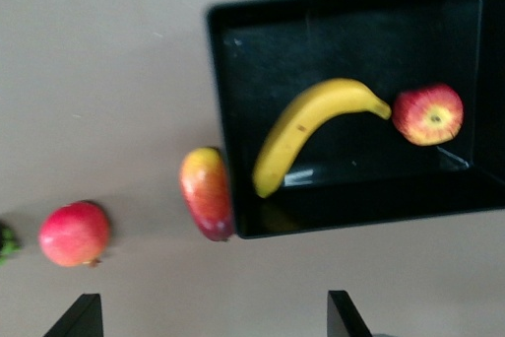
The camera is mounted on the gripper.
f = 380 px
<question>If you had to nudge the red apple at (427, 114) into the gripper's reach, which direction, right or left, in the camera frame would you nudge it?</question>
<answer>left</answer>
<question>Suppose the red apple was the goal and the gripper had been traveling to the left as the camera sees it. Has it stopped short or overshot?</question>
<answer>overshot</answer>
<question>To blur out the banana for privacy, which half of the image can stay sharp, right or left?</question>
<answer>left</answer>
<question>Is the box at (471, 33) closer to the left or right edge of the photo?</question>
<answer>right</answer>
